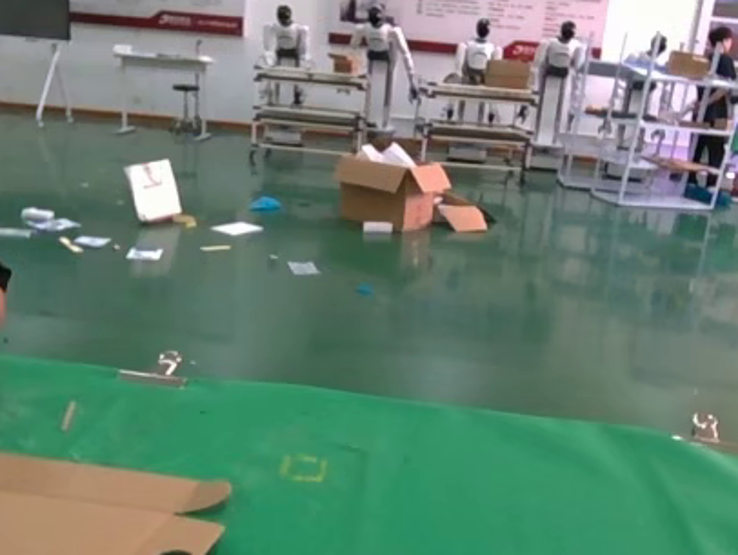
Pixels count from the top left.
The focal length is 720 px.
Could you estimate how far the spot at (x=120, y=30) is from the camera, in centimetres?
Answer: around 629 cm
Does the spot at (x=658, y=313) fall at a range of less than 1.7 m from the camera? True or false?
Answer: false
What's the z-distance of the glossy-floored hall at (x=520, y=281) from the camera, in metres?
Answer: around 3.73 m
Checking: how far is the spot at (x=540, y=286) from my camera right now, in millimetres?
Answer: around 3689 mm
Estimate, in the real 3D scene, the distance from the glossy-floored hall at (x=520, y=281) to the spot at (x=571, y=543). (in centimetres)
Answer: around 324 cm
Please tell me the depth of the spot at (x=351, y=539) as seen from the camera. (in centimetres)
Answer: around 55 cm
